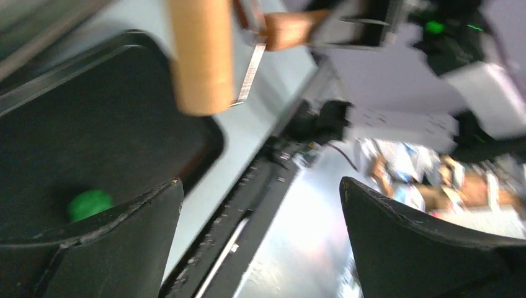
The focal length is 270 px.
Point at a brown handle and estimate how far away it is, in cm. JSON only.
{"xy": [203, 65], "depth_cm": 18.0}
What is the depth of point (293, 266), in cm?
61.6
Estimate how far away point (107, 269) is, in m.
0.074
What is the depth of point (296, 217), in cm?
64.3
